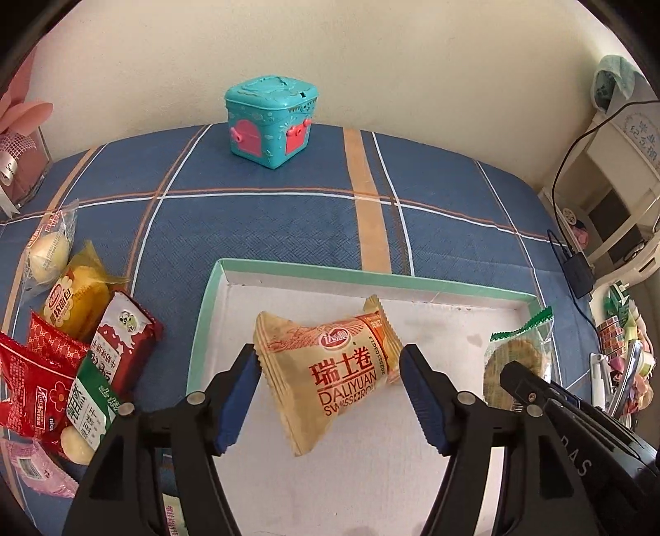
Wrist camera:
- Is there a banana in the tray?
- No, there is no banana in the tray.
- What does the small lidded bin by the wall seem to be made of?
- Plastic
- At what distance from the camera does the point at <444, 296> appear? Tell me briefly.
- 189 millimetres or so.
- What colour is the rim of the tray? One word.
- Green
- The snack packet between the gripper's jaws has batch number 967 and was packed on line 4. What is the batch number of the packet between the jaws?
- Batch number 967
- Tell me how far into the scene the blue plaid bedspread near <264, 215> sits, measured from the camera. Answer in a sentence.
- I'd estimate 207 millimetres.
